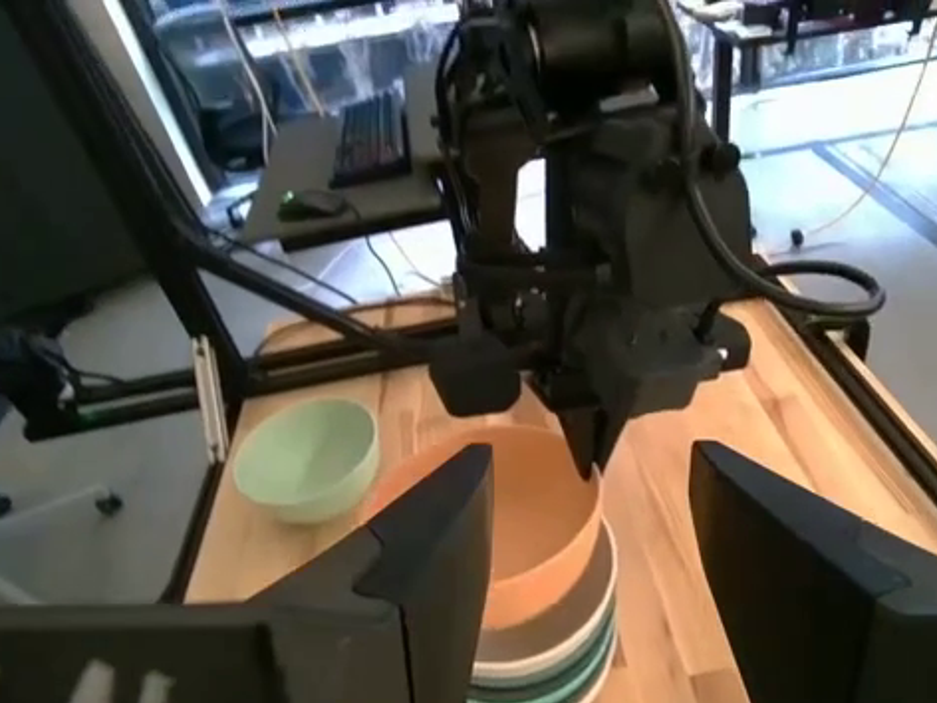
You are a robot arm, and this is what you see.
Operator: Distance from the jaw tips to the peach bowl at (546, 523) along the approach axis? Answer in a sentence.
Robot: The fingertips would come level with the peach bowl after a forward move of 24 centimetres.
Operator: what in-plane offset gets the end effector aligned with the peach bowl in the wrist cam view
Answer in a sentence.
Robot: The lateral and vertical move bringing the gripper in line with the peach bowl is 0 centimetres left and 18 centimetres down.
